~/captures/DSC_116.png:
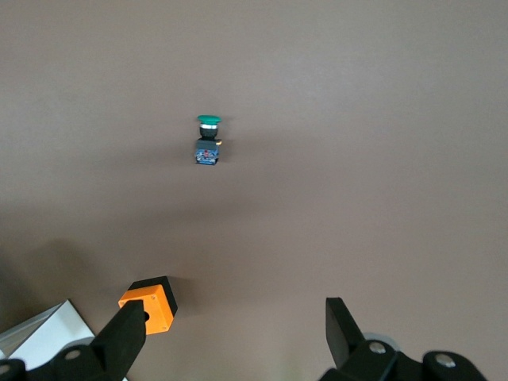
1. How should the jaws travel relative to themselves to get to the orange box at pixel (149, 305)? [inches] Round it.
Left by 7 in; down by 7 in; forward by 14 in.
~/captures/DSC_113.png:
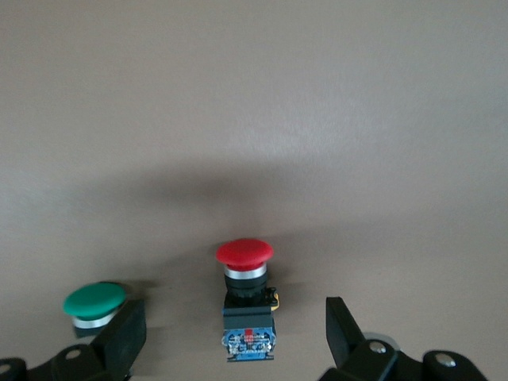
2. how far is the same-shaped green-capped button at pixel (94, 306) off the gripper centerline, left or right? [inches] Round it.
Left by 4 in.
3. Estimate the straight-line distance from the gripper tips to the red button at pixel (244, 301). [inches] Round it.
2 in.
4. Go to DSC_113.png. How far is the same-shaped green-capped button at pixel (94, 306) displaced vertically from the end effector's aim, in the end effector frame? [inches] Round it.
Down by 1 in.
